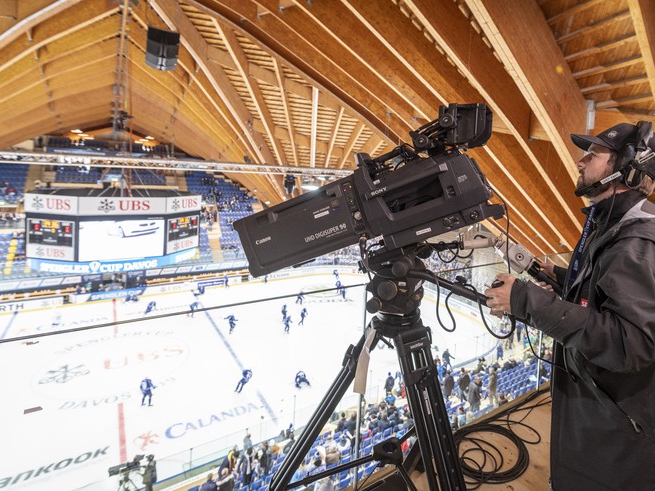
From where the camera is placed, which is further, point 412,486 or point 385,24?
point 385,24

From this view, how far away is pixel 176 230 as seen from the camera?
31.4 feet

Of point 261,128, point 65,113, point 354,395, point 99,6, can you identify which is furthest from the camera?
point 65,113

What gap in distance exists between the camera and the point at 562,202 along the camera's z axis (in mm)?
5880

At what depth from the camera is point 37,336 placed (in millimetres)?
1655

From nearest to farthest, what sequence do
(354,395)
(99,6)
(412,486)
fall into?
(412,486) < (354,395) < (99,6)

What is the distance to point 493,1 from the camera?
301 cm

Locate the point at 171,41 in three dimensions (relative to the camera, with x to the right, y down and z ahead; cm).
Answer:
(-235, -309, 594)

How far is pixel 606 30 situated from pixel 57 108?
20951 millimetres

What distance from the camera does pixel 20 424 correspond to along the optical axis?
20.2 feet

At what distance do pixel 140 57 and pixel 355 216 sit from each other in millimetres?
13541

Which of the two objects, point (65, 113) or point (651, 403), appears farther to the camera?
point (65, 113)

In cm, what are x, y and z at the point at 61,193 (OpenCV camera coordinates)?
(-538, -106, 811)

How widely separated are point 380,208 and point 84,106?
2188 centimetres

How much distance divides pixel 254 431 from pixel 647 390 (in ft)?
5.59

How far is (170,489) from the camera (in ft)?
5.96

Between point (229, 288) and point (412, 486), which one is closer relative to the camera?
point (412, 486)

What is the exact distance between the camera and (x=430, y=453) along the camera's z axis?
4.73ft

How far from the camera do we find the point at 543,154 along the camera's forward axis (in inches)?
212

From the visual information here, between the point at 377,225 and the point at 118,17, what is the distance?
37.5ft

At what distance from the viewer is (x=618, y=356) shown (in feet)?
3.37

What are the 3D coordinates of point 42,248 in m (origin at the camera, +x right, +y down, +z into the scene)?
(-5.81, 0.06, 8.19)

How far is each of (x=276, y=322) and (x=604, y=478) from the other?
888cm
